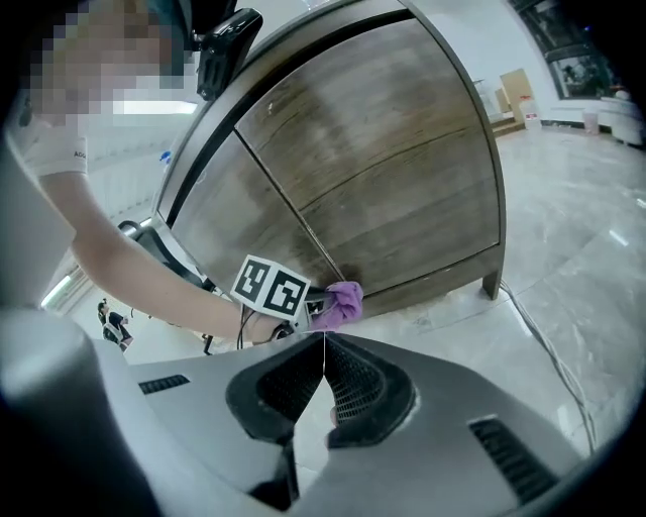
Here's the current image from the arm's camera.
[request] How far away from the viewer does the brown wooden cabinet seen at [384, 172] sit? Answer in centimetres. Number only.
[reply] 21.5
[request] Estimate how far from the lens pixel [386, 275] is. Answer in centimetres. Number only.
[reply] 32.1
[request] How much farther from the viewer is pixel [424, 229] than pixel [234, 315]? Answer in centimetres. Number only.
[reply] 5.7
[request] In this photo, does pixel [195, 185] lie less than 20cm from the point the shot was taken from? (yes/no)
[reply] no
